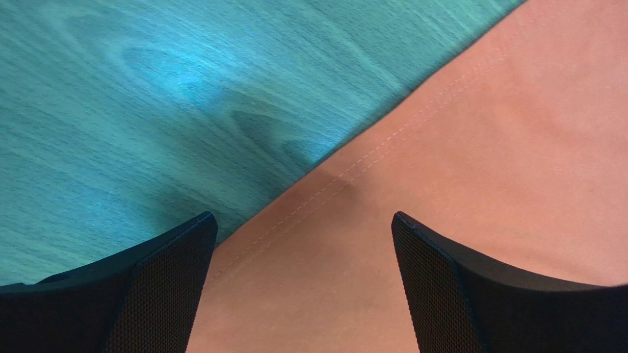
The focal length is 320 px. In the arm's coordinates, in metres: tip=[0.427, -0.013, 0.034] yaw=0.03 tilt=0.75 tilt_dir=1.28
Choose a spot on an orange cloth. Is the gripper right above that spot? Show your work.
Orange cloth: at (493, 157)
Where the gripper would land: (295, 211)
Gap right in the picture ~ 0.122 m
Gap up in the picture ~ 0.025 m
Picture right, in the arm's axes = (cos(yaw), sin(yaw)) = (cos(0.03), sin(0.03)) = (1.000, 0.030)
Picture up, in the arm's axes = (-sin(yaw), cos(yaw)) = (-0.030, 1.000)
Move = gap right * picture right + gap up * picture up = 0.122 * (1.000, 0.030) + 0.025 * (-0.030, 1.000) = (0.121, 0.029) m
Target = tip + move = (0.427, -0.013) + (0.121, 0.029) = (0.548, 0.016) m
Length of the move = sqrt(0.121**2 + 0.029**2) = 0.124 m
Lined up (within 0.02 m)? 0.124 >= 0.02, so no
